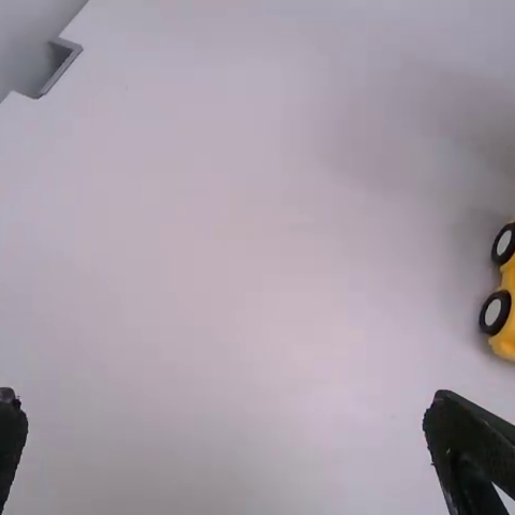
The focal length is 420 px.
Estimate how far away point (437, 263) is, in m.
0.274
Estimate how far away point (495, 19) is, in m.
0.350
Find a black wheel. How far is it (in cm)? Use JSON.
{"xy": [496, 308], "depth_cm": 24.5}
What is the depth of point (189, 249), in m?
0.288
